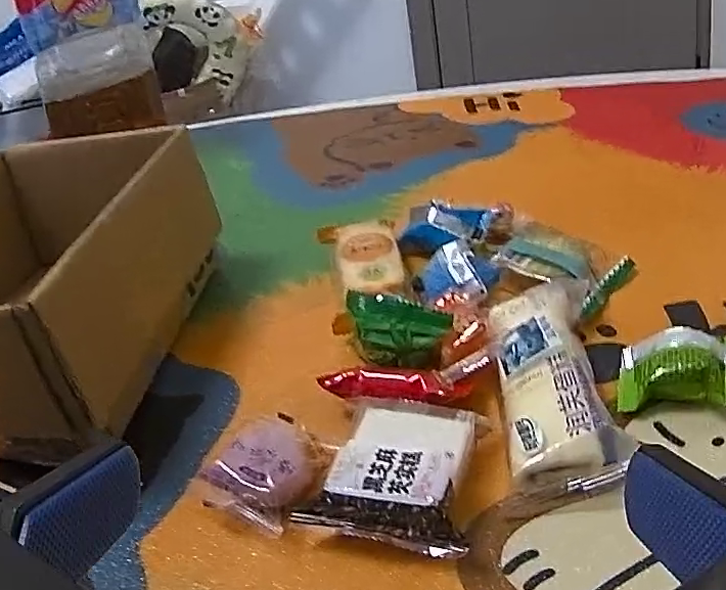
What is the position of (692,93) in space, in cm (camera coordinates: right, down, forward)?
(30.5, -18.5, 64.4)

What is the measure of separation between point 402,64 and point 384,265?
5.849ft

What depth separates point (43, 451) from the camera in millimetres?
350

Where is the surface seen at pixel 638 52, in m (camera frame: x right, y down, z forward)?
(0.792, -0.694, 2.021)

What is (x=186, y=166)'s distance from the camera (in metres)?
0.445

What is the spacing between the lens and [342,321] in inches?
16.07

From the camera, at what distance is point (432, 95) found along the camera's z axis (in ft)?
2.373

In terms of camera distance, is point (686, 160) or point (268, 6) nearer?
point (686, 160)

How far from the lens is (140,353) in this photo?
381mm

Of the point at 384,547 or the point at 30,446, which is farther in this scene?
the point at 30,446

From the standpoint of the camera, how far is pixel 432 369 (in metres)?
0.369

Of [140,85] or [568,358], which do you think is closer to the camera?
[568,358]

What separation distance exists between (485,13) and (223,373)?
5.990 feet

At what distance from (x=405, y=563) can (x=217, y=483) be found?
3.41 inches

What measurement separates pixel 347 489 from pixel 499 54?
1.960 metres

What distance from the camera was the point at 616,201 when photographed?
0.501m

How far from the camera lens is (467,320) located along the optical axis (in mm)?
367

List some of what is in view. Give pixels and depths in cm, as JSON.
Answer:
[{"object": "black-label packet", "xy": [398, 481], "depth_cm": 28.9}, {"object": "cream roll", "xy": [546, 399], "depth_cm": 31.4}, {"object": "red stick", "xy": [388, 383], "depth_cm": 34.8}, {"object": "purple snack", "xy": [267, 468], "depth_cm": 31.4}, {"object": "open cardboard box", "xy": [19, 307], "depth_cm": 29.5}]
